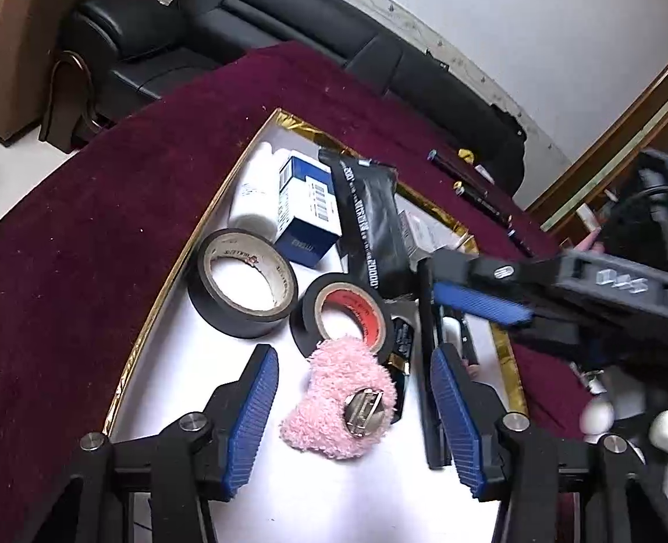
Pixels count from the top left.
Taking 0.9m as the threshold, is the spot at (443, 110) beyond it from the camera?
yes
Could you estimate how far the spot at (578, 497) is from the camera (metres)?
0.059
What distance separates the spot at (570, 216) from the spot at (296, 430) (metres)?
1.845
